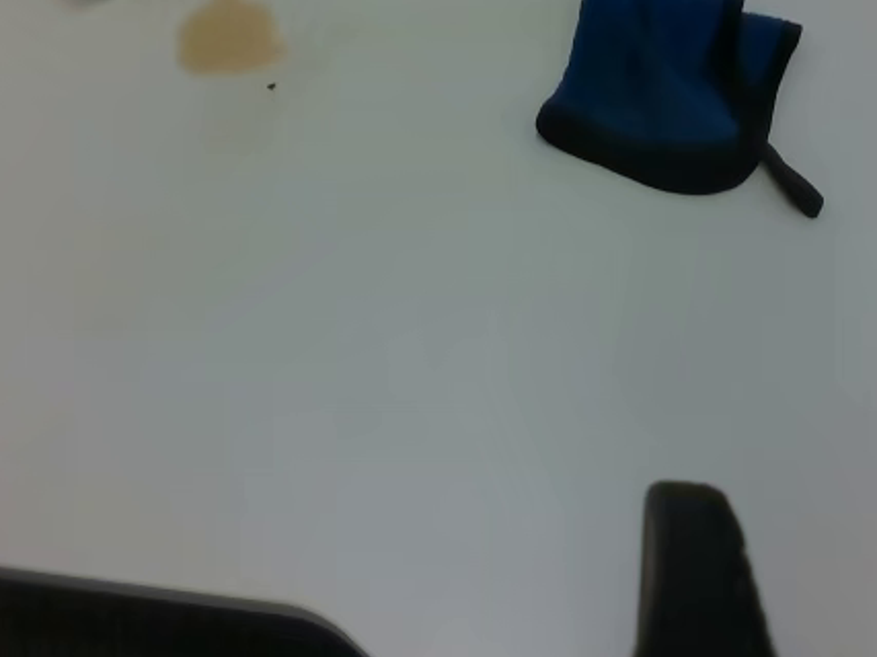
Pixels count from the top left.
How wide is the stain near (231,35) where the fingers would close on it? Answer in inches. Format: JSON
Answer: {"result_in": 2.0}
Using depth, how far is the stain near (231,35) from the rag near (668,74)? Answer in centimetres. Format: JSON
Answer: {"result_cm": 21.5}
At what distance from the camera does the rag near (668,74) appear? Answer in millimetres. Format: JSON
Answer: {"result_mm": 577}
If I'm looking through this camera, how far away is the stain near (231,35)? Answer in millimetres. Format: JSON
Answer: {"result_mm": 620}
